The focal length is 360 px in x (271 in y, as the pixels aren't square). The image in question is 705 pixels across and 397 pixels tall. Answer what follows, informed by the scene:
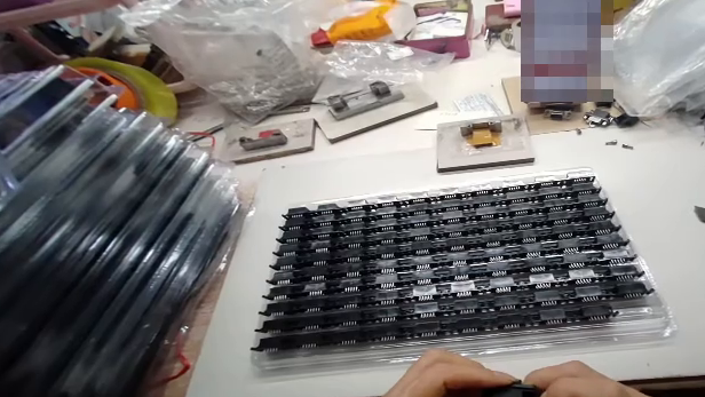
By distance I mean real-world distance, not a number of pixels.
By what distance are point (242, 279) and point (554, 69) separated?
464 millimetres

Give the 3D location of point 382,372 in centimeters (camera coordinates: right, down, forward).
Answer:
(2.1, 17.5, 25.6)

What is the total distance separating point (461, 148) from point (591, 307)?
26.4 centimetres

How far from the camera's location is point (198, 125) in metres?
0.625

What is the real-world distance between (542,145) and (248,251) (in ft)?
1.123

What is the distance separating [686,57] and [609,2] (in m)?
0.110

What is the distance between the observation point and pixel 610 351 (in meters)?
0.205

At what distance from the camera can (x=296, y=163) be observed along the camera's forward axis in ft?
1.602

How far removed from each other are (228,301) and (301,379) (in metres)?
0.121

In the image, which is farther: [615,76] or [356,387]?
[615,76]

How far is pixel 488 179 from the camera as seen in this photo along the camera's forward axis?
343 millimetres

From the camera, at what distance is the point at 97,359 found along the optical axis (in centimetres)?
31.4

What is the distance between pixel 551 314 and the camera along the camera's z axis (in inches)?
8.68

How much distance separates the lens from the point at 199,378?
31.8 cm

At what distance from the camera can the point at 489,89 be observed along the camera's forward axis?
1.609ft

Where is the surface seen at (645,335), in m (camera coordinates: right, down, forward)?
(0.208, 0.131, 0.199)

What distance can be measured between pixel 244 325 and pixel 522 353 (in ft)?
0.760

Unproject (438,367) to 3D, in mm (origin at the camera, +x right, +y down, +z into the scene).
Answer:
(46, 125, 181)

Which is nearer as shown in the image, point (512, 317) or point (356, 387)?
point (512, 317)

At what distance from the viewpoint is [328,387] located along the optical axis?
0.267m

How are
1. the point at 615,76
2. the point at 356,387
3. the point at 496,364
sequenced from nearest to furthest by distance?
the point at 496,364 < the point at 356,387 < the point at 615,76

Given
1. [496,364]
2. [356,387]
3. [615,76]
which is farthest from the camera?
[615,76]
